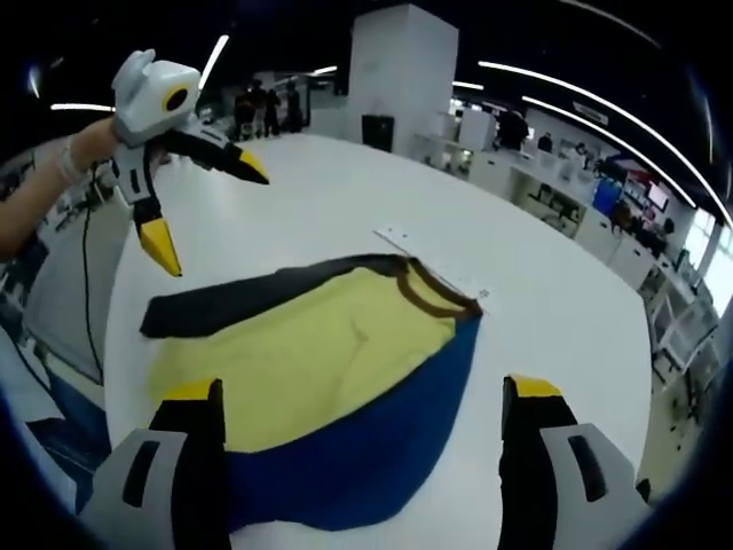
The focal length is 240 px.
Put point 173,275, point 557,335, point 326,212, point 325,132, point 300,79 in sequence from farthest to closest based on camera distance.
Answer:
1. point 300,79
2. point 325,132
3. point 326,212
4. point 557,335
5. point 173,275

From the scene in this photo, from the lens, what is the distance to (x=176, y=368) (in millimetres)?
217

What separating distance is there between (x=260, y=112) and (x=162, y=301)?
5592 mm

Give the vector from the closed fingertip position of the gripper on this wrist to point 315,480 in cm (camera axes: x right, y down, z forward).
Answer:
(-5.0, 11.5, 1.8)

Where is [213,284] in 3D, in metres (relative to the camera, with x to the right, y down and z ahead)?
(-0.242, 0.015, 0.344)

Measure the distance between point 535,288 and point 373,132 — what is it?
8.349 ft

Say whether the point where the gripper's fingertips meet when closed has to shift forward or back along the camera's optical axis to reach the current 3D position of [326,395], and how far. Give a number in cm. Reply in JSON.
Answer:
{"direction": "forward", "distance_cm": 9.8}

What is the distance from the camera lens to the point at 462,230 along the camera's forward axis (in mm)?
537

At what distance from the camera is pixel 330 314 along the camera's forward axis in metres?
0.315

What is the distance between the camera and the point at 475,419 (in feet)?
0.692

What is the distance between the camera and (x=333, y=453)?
167 mm

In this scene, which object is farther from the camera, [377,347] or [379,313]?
[379,313]

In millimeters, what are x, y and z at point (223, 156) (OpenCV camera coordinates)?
(-146, -127, 205)

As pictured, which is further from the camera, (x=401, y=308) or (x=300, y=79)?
(x=300, y=79)

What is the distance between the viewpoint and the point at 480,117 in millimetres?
1735

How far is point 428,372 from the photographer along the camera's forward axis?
242 mm

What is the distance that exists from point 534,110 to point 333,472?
6837 mm

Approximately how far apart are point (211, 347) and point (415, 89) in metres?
3.157

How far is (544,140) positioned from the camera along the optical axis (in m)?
3.815

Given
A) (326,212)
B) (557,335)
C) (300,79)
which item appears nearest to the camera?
(557,335)

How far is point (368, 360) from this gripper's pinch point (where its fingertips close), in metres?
0.138

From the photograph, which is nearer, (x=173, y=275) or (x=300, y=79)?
(x=173, y=275)

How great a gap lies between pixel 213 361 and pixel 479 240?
556mm

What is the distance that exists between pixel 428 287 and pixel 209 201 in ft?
2.181

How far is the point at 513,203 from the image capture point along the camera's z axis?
7.039 feet

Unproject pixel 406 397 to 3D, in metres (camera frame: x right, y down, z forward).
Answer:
(0.043, 0.120, 0.216)

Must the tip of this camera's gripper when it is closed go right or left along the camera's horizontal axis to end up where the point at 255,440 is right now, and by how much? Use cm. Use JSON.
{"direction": "left", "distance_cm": 11.2}
